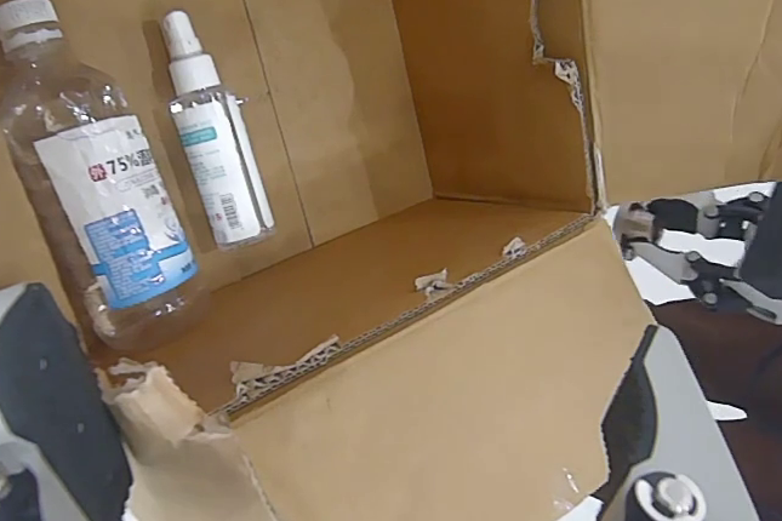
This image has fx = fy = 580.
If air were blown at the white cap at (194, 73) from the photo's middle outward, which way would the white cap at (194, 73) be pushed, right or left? left
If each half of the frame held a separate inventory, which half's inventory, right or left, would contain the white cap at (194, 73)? left
